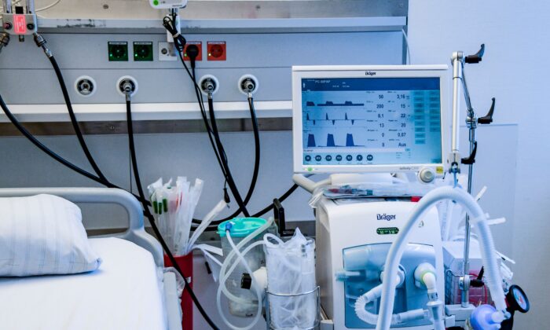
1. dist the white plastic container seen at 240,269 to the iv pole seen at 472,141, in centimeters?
73.4
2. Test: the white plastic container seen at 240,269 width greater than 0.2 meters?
no
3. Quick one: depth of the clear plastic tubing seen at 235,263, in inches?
86.2
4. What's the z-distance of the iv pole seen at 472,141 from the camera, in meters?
2.151
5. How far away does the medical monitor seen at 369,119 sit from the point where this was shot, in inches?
88.6
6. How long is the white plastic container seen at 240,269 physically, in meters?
0.280
